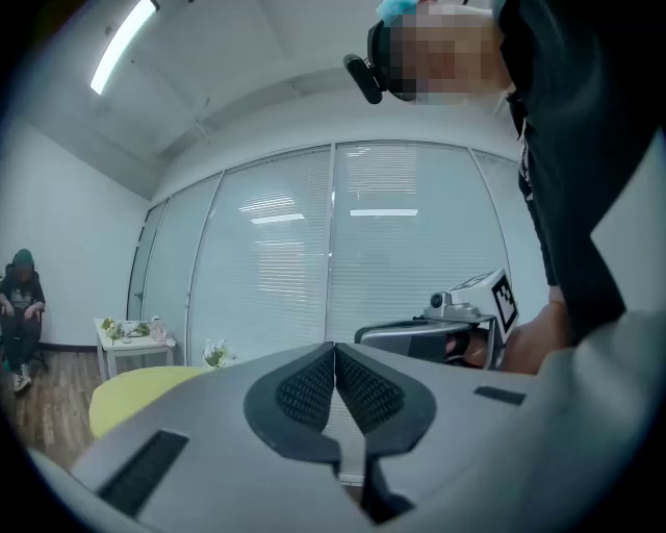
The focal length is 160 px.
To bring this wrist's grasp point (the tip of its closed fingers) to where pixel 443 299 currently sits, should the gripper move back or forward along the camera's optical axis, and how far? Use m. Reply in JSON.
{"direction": "forward", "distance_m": 0.061}

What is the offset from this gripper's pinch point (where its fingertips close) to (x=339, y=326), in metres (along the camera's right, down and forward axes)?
(0.030, 0.256, 0.649)

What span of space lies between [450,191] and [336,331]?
1089 mm

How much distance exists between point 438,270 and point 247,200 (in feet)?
4.565

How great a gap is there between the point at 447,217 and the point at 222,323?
1.581 meters

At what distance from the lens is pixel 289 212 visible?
3.244 ft

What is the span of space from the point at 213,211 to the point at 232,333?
1043mm

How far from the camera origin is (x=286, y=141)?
3.879 ft

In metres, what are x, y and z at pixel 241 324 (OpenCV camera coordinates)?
(-0.569, 0.374, 0.876)

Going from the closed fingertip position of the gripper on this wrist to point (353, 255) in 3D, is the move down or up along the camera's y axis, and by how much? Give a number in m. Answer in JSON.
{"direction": "up", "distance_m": 0.104}

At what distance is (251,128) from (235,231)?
146.3cm

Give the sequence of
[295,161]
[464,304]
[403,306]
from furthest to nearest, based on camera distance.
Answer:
[295,161] → [403,306] → [464,304]

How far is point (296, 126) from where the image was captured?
1.229 metres

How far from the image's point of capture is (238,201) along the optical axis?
44.13 inches

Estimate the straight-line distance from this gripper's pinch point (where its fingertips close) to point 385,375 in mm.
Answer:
51

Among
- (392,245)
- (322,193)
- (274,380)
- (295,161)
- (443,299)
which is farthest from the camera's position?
(295,161)

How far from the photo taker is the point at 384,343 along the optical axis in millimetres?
122

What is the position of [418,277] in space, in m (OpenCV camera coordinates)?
(0.440, 0.063, 0.737)

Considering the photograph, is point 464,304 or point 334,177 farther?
point 334,177

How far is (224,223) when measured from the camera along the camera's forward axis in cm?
109.7

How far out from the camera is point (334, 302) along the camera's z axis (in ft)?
2.597

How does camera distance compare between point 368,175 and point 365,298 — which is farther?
point 368,175

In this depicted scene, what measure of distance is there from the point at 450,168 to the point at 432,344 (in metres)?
1.281

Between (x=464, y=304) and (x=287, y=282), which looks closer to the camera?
(x=464, y=304)

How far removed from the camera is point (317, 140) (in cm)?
111.1

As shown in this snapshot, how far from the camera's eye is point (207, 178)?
4.303 feet

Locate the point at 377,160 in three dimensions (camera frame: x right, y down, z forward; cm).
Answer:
(31.5, -73.1, 95.9)
